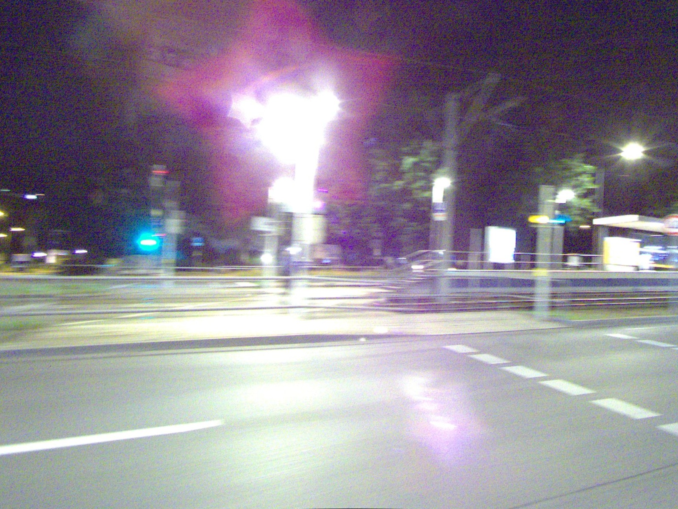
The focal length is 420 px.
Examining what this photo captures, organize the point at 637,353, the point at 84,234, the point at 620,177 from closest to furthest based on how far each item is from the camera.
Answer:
the point at 637,353 < the point at 84,234 < the point at 620,177

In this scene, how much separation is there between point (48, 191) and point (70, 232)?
4.10 metres

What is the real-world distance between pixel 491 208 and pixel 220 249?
2776cm

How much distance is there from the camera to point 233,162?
36587 mm

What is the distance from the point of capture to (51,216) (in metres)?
36.2

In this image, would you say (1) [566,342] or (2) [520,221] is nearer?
(1) [566,342]

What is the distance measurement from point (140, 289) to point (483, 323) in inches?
482

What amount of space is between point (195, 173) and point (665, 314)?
33.9 metres

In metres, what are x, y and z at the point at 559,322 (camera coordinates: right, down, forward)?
(4.93, 1.46, 9.12)

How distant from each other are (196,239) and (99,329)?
2826 centimetres

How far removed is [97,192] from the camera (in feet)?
125

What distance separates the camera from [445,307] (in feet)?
38.5

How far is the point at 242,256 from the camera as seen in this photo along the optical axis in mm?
42077

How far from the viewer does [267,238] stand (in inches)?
1842

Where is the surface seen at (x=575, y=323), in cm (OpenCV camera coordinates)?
(535, 149, 922)

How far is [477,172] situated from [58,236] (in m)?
42.5

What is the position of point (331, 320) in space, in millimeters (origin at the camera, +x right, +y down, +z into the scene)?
(-148, 1273, 8341)

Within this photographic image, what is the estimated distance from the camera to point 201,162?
1421 inches

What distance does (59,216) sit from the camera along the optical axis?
3599 cm

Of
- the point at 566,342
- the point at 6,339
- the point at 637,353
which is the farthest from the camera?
the point at 566,342

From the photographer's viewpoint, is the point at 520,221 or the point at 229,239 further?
the point at 229,239

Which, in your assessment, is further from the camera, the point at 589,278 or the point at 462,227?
the point at 462,227

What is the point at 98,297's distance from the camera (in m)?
13.3
